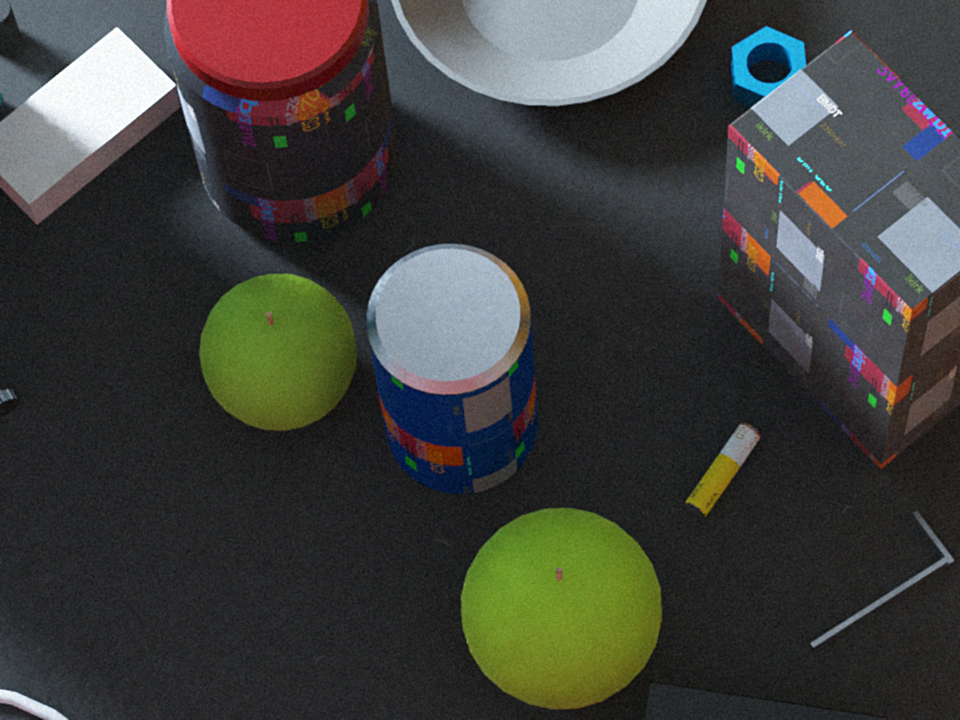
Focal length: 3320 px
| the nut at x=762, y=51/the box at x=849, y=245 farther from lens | The nut |
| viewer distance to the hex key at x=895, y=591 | 4.6 feet |
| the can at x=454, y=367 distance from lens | 4.3 feet |
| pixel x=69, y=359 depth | 4.8 feet |
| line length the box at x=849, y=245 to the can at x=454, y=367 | 0.5 feet |
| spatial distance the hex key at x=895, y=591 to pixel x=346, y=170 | 1.0 feet |
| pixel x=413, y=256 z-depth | 4.4 feet |
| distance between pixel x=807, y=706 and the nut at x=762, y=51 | 1.0 feet |
